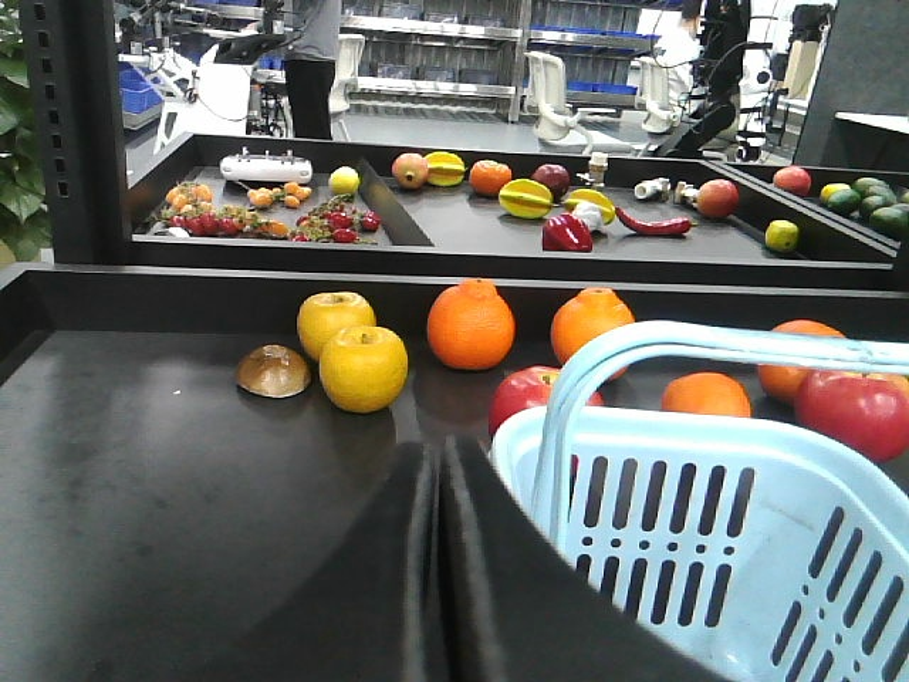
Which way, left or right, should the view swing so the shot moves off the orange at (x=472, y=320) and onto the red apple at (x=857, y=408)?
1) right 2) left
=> 1
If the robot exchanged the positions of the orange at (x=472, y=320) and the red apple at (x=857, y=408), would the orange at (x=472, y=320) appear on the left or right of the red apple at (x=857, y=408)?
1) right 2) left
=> 1
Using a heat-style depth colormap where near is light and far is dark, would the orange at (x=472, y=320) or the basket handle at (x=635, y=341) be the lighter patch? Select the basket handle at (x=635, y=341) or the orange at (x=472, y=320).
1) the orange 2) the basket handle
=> 2
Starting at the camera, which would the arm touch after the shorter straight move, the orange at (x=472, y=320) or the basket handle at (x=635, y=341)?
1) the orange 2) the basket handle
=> 2
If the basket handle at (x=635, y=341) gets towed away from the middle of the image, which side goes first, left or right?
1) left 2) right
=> 2
